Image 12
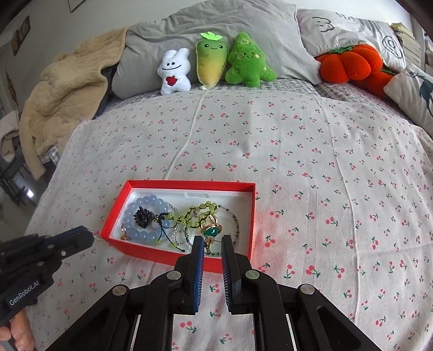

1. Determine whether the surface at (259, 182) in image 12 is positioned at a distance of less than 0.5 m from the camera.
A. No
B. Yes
B.
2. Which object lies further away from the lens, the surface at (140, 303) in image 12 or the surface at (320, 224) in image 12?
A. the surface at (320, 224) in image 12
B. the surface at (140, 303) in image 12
A.
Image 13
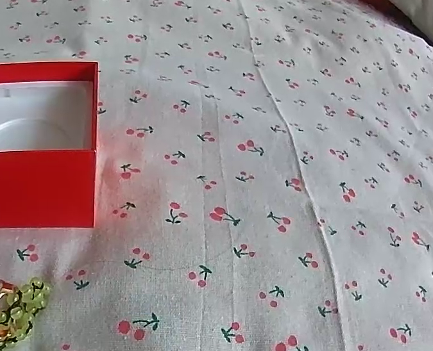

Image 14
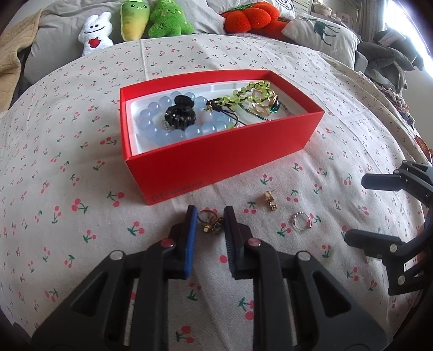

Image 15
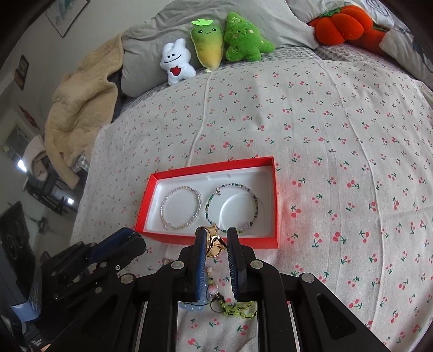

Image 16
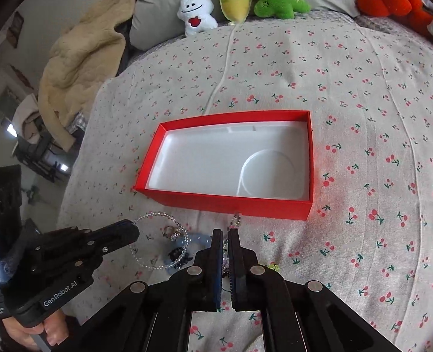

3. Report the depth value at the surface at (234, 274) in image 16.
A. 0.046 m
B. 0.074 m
B.
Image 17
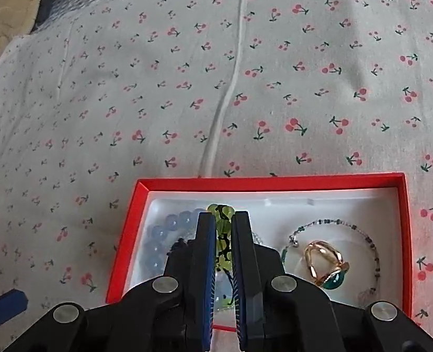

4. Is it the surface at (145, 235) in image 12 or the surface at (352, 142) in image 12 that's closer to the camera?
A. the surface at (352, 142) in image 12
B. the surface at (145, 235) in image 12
B.
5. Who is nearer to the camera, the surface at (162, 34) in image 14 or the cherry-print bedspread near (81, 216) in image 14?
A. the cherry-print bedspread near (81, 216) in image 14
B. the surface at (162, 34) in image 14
A.
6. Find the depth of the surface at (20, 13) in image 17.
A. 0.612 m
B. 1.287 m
A.
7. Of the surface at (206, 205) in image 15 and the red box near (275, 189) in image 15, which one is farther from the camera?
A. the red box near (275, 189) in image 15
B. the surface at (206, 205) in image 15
B.
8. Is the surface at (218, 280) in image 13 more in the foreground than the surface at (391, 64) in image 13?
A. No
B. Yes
B.
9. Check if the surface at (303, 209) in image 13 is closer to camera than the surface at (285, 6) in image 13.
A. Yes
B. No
A.
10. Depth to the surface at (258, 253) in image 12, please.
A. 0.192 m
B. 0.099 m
A.
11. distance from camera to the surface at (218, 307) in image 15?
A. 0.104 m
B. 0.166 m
B.
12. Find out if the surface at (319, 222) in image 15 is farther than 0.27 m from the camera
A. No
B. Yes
A.
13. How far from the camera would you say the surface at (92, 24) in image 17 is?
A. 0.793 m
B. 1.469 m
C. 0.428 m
C.
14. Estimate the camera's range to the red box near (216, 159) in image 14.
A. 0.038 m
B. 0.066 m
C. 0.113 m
C.
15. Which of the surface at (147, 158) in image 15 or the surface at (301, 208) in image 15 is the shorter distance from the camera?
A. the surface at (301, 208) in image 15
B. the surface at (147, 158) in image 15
A.
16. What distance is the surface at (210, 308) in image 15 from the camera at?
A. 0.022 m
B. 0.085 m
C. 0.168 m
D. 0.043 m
C.
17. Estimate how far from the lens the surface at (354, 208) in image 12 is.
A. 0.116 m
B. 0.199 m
B.
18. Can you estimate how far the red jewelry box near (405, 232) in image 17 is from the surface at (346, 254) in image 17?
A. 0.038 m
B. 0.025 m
A.
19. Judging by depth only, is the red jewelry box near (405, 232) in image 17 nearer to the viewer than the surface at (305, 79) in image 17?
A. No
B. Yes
B.
